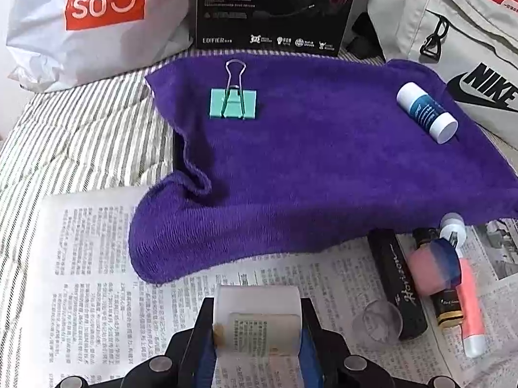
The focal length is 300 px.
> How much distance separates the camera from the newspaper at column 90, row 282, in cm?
roughly 16.6 centimetres
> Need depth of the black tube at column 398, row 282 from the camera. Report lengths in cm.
roughly 17.8 centimetres
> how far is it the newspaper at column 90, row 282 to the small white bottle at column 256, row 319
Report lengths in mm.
roughly 125 millimetres
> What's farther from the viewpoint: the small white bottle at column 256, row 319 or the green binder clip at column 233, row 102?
the green binder clip
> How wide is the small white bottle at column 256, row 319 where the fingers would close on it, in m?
roughly 0.030 metres
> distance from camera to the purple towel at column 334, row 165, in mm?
roughly 238 millimetres
